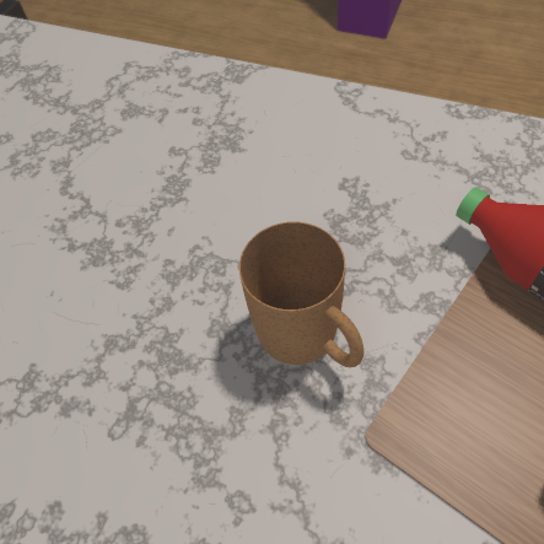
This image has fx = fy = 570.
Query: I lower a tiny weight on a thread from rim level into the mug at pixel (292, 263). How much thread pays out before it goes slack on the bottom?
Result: 9.1 centimetres.
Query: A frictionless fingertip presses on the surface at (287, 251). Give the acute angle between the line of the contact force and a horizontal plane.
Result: 1°.
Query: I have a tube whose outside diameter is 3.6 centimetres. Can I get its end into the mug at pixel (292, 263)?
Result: Yes.
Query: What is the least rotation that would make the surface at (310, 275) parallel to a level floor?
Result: 86°.
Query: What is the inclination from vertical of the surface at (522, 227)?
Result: 51°.
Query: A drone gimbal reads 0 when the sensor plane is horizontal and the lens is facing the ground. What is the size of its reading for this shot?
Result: 33°.
